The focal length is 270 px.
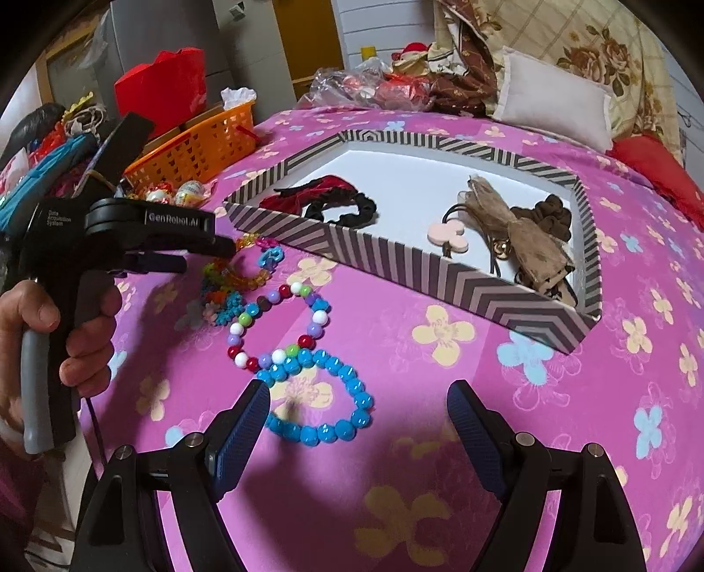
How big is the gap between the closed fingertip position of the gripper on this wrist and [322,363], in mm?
30

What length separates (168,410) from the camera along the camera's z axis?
14.7 cm

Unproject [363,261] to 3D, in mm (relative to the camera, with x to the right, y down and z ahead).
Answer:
(6, -35, 185)

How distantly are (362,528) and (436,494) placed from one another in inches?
1.49

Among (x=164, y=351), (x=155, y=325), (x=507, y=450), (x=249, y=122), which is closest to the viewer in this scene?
(x=507, y=450)

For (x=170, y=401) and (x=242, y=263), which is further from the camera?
(x=242, y=263)

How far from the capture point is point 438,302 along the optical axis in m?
0.170

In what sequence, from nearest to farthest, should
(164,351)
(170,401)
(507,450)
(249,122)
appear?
(507,450), (170,401), (164,351), (249,122)

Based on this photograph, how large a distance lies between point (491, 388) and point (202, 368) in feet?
0.602

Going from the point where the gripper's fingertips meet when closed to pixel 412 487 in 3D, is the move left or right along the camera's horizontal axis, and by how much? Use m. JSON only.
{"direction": "right", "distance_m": 0.026}

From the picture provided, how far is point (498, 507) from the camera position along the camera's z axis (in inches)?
3.54

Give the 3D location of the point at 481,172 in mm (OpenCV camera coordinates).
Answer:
(155, -171, 273)

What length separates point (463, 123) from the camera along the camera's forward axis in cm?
44.8

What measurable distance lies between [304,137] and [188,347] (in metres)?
0.494

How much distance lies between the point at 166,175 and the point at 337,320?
43.7 centimetres

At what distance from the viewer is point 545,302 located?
0.376 feet

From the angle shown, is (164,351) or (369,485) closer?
(369,485)

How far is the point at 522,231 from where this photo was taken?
15.5 cm

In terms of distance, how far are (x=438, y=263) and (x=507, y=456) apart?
0.107 m

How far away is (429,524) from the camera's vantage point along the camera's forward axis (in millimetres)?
93

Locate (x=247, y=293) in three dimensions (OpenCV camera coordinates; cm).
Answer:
(-8.5, -1.5, 20.3)

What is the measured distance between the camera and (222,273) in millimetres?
203

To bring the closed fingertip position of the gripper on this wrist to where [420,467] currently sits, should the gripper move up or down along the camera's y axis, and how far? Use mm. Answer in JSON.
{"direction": "down", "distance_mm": 37}

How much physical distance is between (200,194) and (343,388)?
375mm

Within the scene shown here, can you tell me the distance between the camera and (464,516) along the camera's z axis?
0.091 metres

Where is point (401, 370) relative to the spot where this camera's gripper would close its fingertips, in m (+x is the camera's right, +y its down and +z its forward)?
(0.025, -0.005, 0.016)

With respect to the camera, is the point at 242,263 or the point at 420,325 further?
the point at 242,263
